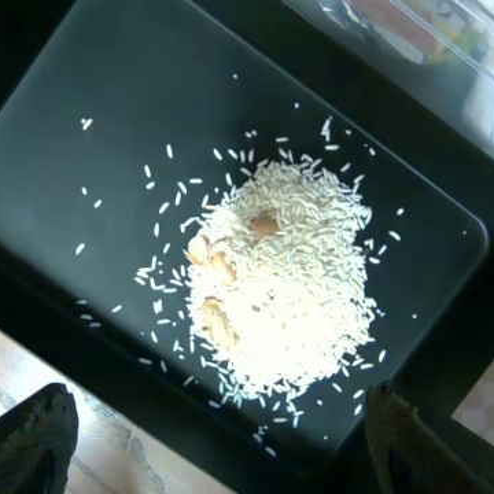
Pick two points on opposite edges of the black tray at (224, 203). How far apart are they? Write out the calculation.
Real size ≈ 18.6 cm
Opposite edges: (93, 391), (336, 45)
Apparent size = √((336 - 93)² + (391 - 45)²) = 423 px
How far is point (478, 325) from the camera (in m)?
0.215
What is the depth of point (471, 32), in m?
0.151
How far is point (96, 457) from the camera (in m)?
0.239
